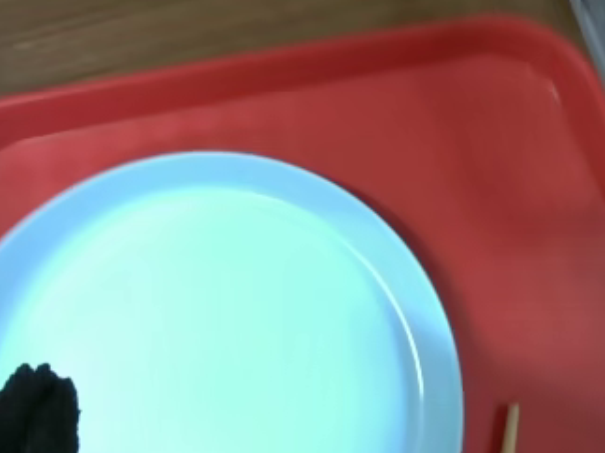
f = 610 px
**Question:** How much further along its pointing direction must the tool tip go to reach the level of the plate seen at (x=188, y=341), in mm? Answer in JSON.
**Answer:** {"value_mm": 108}

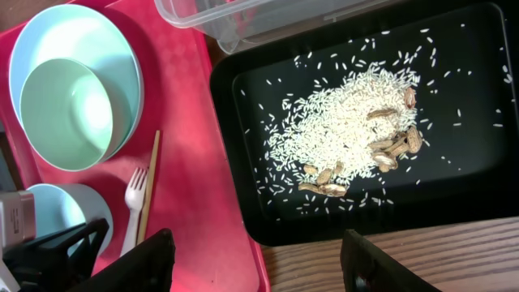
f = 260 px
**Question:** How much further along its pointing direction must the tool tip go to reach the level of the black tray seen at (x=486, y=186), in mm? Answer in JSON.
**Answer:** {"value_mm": 134}

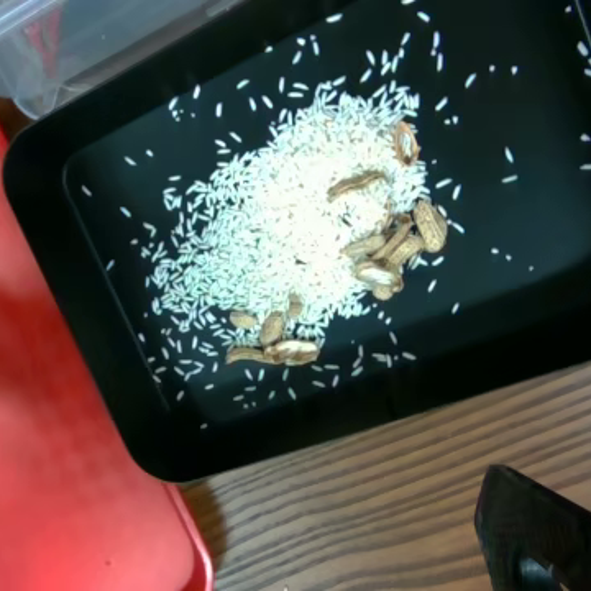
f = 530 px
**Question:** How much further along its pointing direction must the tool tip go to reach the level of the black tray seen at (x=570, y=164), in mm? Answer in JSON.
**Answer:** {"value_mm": 164}

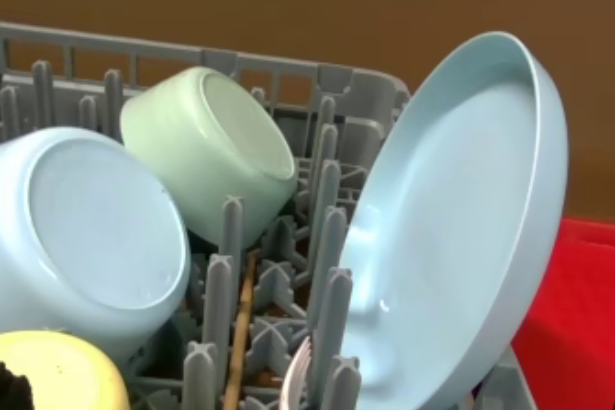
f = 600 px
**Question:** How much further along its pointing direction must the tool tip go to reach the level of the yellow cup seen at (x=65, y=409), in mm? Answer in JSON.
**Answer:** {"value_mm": 40}

